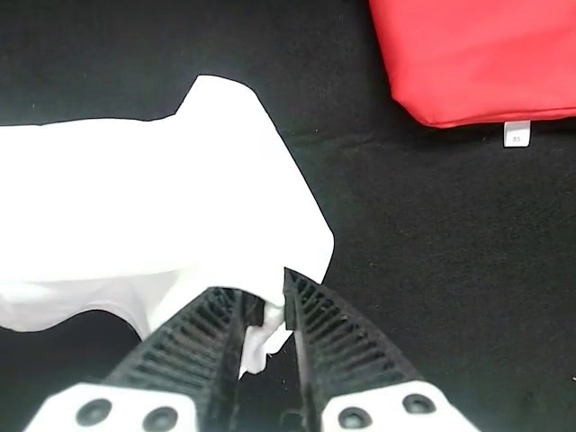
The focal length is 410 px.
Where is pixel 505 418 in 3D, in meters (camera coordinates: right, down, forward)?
(0.136, 0.128, 0.250)

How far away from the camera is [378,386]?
3.26 inches

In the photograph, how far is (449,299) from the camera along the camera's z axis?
0.252 meters

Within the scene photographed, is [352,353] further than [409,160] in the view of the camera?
No

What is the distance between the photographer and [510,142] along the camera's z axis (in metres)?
0.257

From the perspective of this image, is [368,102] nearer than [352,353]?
No

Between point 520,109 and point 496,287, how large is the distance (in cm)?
10.7

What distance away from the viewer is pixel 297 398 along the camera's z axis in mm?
245

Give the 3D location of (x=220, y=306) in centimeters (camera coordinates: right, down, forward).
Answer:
(-1.7, 2.6, 11.1)

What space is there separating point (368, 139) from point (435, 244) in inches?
3.03

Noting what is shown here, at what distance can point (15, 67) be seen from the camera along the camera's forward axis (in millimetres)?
255

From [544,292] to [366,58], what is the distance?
0.600 feet

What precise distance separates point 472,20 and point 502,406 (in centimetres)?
23.2

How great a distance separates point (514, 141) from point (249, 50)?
0.576 ft

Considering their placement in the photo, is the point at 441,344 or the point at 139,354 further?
the point at 441,344

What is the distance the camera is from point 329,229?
252 millimetres

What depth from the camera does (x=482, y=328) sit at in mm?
252

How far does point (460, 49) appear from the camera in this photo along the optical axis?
0.236m

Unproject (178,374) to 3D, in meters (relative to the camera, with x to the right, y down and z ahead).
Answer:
(-0.022, 0.035, 0.086)

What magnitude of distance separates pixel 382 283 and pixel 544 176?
0.123 metres

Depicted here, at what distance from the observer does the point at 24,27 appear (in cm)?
25.7
